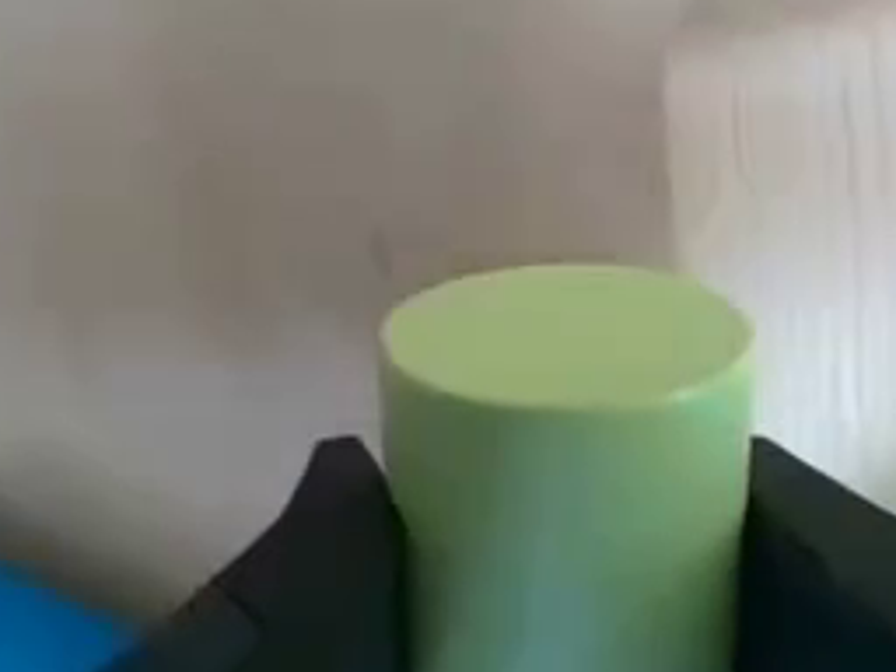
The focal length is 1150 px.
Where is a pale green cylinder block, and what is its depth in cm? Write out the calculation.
Position in the image: (568, 369)
Edge pixels: (414, 609), (733, 609)
Apparent span = 733 - 414 = 319 px
Physical span: about 2.5 cm
Depth = focal length * physical span / apparent span = 1150 * 2.5 / 319 = 9.0 cm
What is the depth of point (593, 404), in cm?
8.1
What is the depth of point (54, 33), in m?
0.117
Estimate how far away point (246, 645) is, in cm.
6.8
